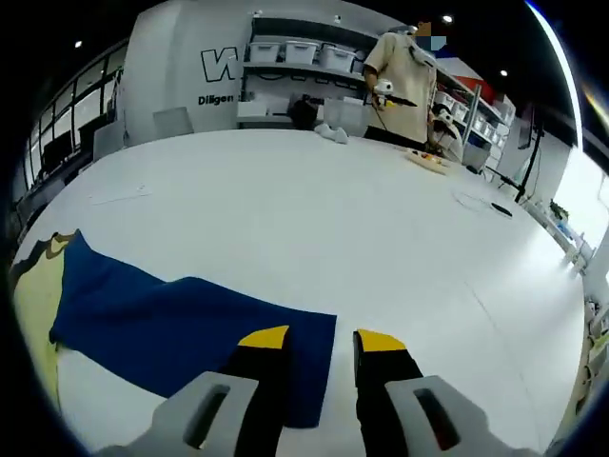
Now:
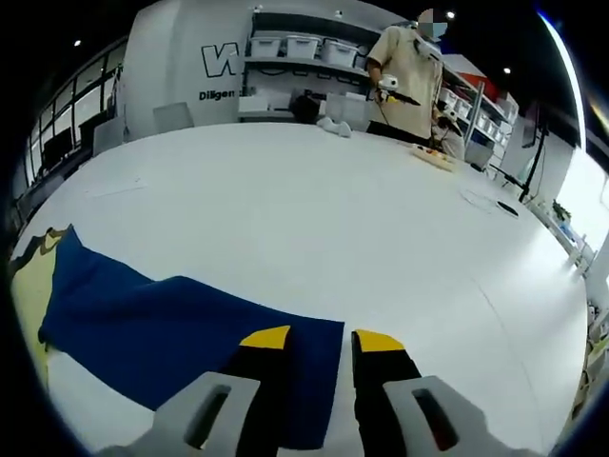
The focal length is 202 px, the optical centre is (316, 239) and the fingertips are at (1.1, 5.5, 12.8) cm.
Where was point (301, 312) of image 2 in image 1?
[302, 308]
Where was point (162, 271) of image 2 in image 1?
[171, 273]
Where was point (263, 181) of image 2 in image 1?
[264, 188]
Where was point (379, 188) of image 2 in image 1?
[373, 194]
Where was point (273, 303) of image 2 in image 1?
[276, 299]
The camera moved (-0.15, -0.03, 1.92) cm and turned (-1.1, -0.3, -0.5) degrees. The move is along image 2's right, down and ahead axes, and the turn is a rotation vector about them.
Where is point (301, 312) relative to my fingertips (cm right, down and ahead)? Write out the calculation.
In image 1: (302, 308)
Lens distortion: small
Without the rotation = (302, 308) rotated by (1.1, 0.3, 0.5) degrees = (303, 304)
Disparity in y = 304 − 312 = -8 px, too small to triangulate
Estimated depth ≈ 13.4 cm
Right of the camera ≈ -1.1 cm
Down from the camera ≈ 5.1 cm
Offset = (right, down, depth) − fingertips = (-1.1, 5.1, 13.4) − (1.1, 5.5, 12.8) = (-2.2, -0.4, 0.6) cm
Between the fingers? maybe
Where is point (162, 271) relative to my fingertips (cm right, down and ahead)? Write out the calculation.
In image 1: (171, 273)
Lens distortion: too large to triangulate
Estimated depth ≈ 13.5 cm
Right of the camera ≈ -13.4 cm
Down from the camera ≈ 2.8 cm
Offset = (right, down, depth) − fingertips = (-13.4, 2.8, 13.5) − (1.1, 5.5, 12.8) = (-14.5, -2.7, 0.7) cm
Between the fingers? no
